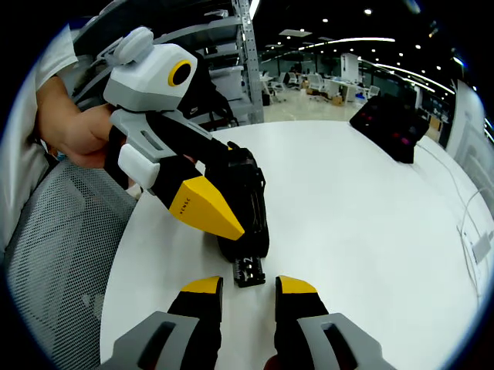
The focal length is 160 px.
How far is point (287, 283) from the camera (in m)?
0.091
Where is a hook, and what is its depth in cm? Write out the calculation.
Location: (248, 271)
Edges: (233, 274), (262, 269)
Size in the image = sqrt((262 - 233)**2 + (274 - 269)**2) = 29 px
Physical size ~ 2.5 cm
Depth = focal length * physical size / size in the image = 160 * 2.5 / 29 = 13.8 cm
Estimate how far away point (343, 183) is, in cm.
21.1
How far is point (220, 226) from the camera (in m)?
0.103
